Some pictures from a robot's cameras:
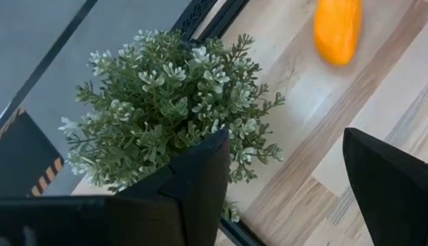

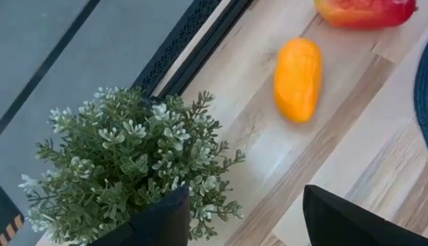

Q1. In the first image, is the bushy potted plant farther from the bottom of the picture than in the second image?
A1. Yes

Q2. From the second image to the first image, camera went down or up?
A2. Down

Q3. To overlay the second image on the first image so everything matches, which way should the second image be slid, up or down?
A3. Up

